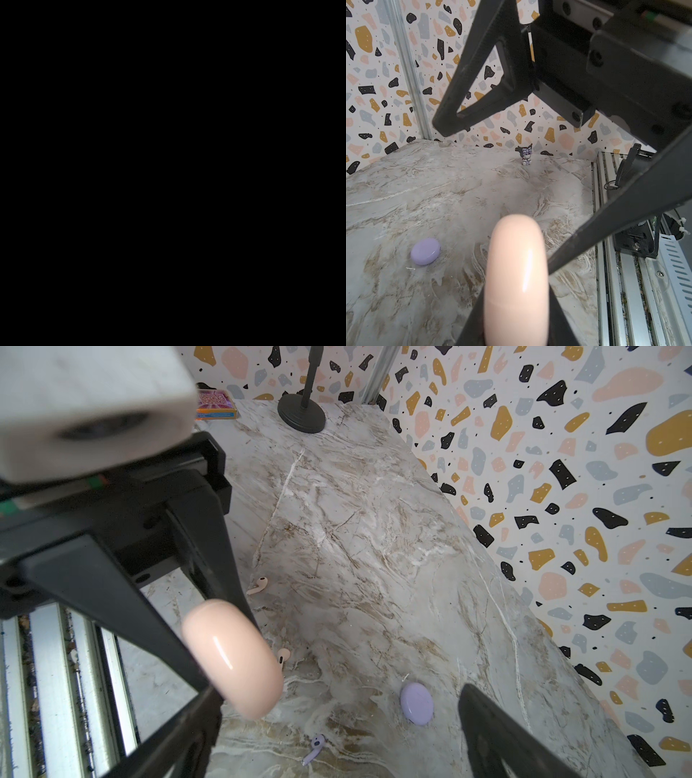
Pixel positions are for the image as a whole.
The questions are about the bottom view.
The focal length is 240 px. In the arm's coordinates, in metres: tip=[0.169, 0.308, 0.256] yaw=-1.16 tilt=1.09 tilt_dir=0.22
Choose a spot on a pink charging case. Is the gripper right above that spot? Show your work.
Pink charging case: pixel (233, 656)
Spot straight below the gripper: (269, 721)
Error right in the image ≈ -0.041 m
Error up in the image ≈ 0.010 m
Image right, in the arm's axes = (cos(yaw), sin(yaw)) = (cos(-1.16), sin(-1.16)) = (0.399, -0.917)
Image up, in the arm's axes = (-sin(yaw), cos(yaw)) = (0.917, 0.399)
Move = error right × image right + error up × image up = -0.041 × (0.399, -0.917) + 0.010 × (0.917, 0.399) = (-0.007, 0.042) m
Target = tip + move = (0.169, 0.308) + (-0.007, 0.042) = (0.162, 0.350) m
Length of the move = √((-0.007)² + 0.042²) = 0.043 m
Lined up (within 0.02 m)? 0.043 ≥ 0.02, so no
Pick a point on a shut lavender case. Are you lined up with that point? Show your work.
Shut lavender case: pixel (417, 703)
Spot straight below the gripper: (269, 721)
Error right in the image ≈ 0.197 m
Error up in the image ≈ 0.020 m
Image right, in the arm's axes = (cos(yaw), sin(yaw)) = (cos(-1.16), sin(-1.16)) = (0.399, -0.917)
Image up, in the arm's axes = (-sin(yaw), cos(yaw)) = (0.917, 0.399)
Move = error right × image right + error up × image up = 0.197 × (0.399, -0.917) + 0.020 × (0.917, 0.399) = (0.097, -0.173) m
Target = tip + move = (0.169, 0.308) + (0.097, -0.173) = (0.266, 0.135) m
Length of the move = √(0.097² + (-0.173)²) = 0.198 m
Lined up (within 0.02 m)? 0.198 ≥ 0.02, so no
